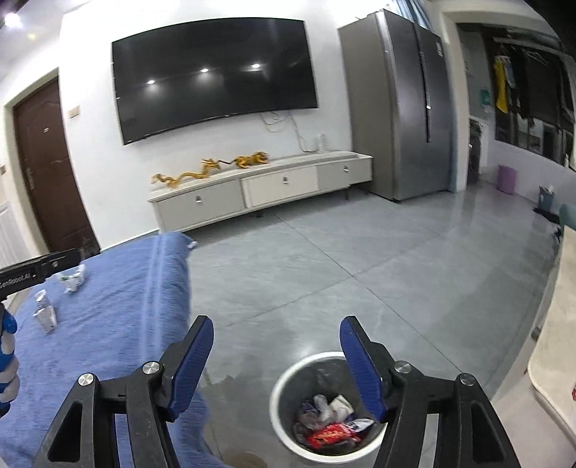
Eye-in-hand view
### Which object, point (228, 356) or point (272, 120), has more distance to the camera?
Point (272, 120), it's more distant.

### The grey fridge — depth? Report lengths in cm. Round it.
Maybe 153 cm.

### Which is closer to the camera if you compare point (123, 101) and the white-rimmed trash bin?
That's the white-rimmed trash bin.

### How big is the depth gap between point (352, 268) and point (301, 314)? Report lengths in cm. Round it.
25 cm.

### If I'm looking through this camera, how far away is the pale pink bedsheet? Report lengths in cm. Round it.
I'd need a view that shows the pale pink bedsheet, and this one doesn't.

### Check whether the camera can see a low white cabinet. Reply YES or NO.
YES

